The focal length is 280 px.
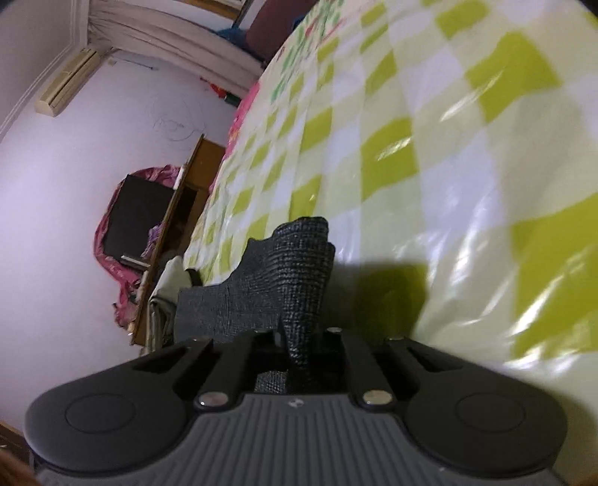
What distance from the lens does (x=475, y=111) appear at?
0.116 meters

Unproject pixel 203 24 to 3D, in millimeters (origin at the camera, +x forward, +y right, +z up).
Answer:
(1752, -810, 2014)

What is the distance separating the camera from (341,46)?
34.4cm

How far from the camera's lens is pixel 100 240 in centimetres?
158.2

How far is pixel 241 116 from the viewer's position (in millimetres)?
1127

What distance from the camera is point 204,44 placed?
1822 millimetres

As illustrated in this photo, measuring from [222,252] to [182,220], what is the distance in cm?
134.0

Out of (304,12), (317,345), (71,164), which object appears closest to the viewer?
(317,345)

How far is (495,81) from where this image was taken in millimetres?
103

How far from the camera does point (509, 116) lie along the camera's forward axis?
0.308 feet

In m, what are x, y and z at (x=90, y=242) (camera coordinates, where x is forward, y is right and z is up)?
(1.625, -1.482, 0.074)

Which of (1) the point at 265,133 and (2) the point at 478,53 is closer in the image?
(2) the point at 478,53

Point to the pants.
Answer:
[295, 269]

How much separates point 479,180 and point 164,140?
8.032 feet

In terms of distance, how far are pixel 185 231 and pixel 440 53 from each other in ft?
5.213

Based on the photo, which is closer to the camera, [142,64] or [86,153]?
[86,153]

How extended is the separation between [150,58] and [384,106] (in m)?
3.005

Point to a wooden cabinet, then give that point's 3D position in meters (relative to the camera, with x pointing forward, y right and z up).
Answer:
[179, 209], at (1.638, -0.727, 0.274)

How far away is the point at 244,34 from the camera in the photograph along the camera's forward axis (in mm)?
1818
